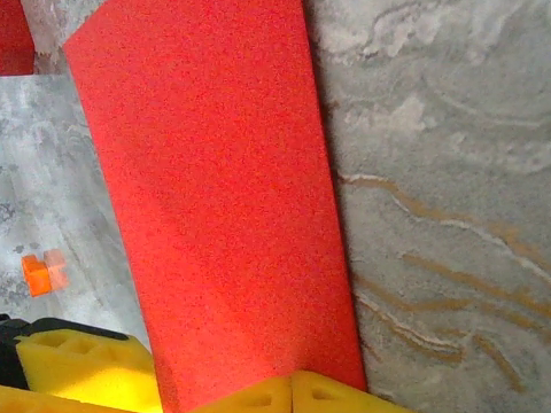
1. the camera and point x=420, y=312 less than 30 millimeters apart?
No
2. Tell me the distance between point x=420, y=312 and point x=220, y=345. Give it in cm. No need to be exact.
Approx. 7 centimeters
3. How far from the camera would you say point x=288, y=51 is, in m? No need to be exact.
Approx. 0.08 meters
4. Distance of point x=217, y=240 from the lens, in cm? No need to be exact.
Approx. 11 centimeters
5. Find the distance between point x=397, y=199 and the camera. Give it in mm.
Approx. 65 millimeters
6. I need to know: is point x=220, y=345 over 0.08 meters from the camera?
Yes
